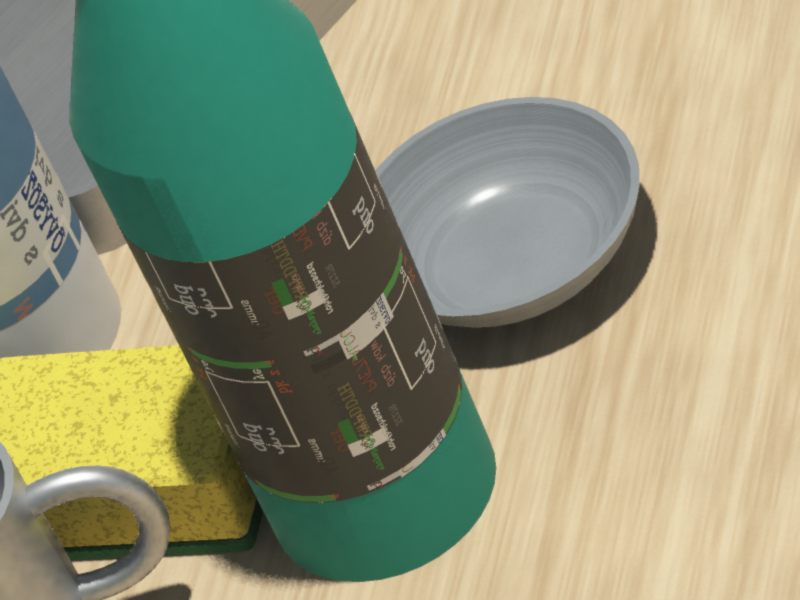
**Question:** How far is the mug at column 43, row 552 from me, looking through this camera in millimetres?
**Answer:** around 1071 millimeters

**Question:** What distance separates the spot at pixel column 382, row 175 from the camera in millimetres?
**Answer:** around 1180 millimeters

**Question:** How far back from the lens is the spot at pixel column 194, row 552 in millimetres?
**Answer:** around 1121 millimeters

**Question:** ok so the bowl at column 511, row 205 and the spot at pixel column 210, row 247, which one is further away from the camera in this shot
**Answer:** the bowl at column 511, row 205

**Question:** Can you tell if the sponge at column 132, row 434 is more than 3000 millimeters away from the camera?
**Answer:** nope

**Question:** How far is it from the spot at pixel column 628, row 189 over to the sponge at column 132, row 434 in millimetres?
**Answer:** around 184 millimeters

